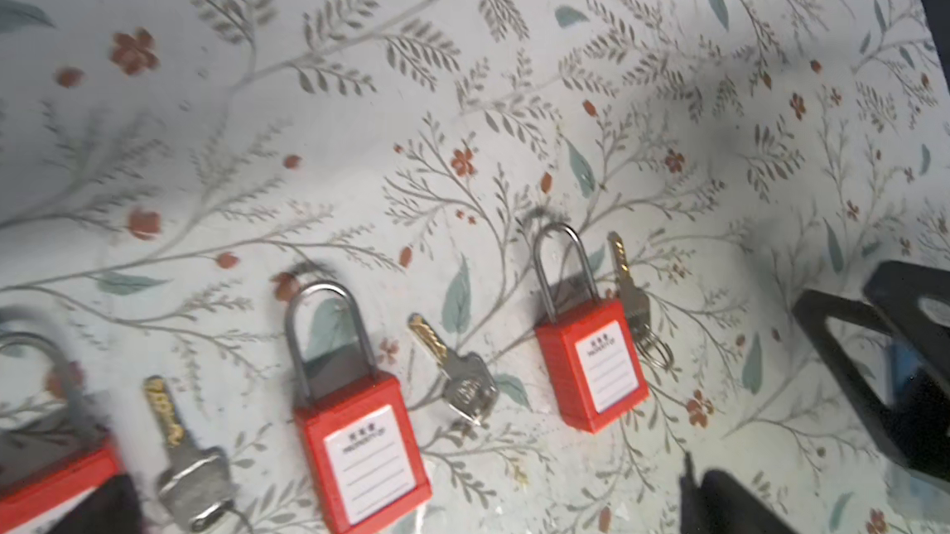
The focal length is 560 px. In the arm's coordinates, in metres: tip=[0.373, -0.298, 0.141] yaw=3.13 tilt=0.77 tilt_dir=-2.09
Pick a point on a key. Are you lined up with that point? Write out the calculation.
Key: pixel (471, 390)
Where the gripper would land, going straight down: (261, 397)
Offset right in the image ≈ 0.089 m
Offset up in the image ≈ -0.004 m
Image right, in the arm's axes = (cos(yaw), sin(yaw)) = (cos(3.13), sin(3.13)) = (-1.000, 0.012)
Image up, in the arm's axes = (-sin(yaw), cos(yaw)) = (-0.012, -1.000)
Move = offset right × image right + offset up × image up = 0.089 × (-1.000, 0.012) + (-0.004) × (-0.012, -1.000) = (-0.089, 0.005) m
New position = tip + move = (0.373, -0.298) + (-0.089, 0.005) = (0.284, -0.293) m
Distance to move = √((-0.089)² + 0.005²) = 0.089 m
Lined up (within 0.02 m)? 0.089 ≥ 0.02, so no
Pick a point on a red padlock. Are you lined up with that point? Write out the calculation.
Red padlock: pixel (7, 525)
Where the gripper would land, going straight down: (261, 397)
Offset right in the image ≈ -0.074 m
Offset up in the image ≈ -0.025 m
Image right, in the arm's axes = (cos(yaw), sin(yaw)) = (cos(3.13), sin(3.13)) = (-1.000, 0.012)
Image up, in the arm's axes = (-sin(yaw), cos(yaw)) = (-0.012, -1.000)
Move = offset right × image right + offset up × image up = -0.074 × (-1.000, 0.012) + (-0.025) × (-0.012, -1.000) = (0.074, 0.024) m
New position = tip + move = (0.373, -0.298) + (0.074, 0.024) = (0.447, -0.274) m
Distance to move = √(0.074² + 0.024²) = 0.078 m
Lined up (within 0.02 m)? 0.078 ≥ 0.02, so no
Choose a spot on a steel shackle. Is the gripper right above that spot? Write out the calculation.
Steel shackle: pixel (559, 224)
Where the gripper would land, going straight down: (261, 397)
Offset right in the image ≈ 0.134 m
Offset up in the image ≈ 0.066 m
Image right, in the arm's axes = (cos(yaw), sin(yaw)) = (cos(3.13), sin(3.13)) = (-1.000, 0.012)
Image up, in the arm's axes = (-sin(yaw), cos(yaw)) = (-0.012, -1.000)
Move = offset right × image right + offset up × image up = 0.134 × (-1.000, 0.012) + 0.066 × (-0.012, -1.000) = (-0.135, -0.064) m
New position = tip + move = (0.373, -0.298) + (-0.135, -0.064) = (0.238, -0.362) m
Distance to move = √((-0.135)² + (-0.064)²) = 0.149 m
Lined up (within 0.02 m)? 0.149 ≥ 0.02, so no
